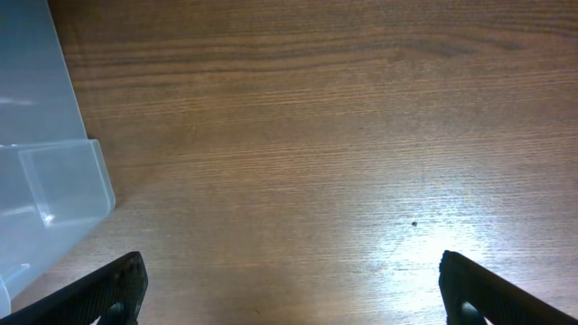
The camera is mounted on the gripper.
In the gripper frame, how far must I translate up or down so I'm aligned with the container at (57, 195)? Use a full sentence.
For the arm to point straight at the container at (57, 195), its up/down shift in the end effector's frame is 7.1 cm down.

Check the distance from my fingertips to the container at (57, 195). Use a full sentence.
The straight-line distance between the gripper tips and the container at (57, 195) is 27.9 cm.

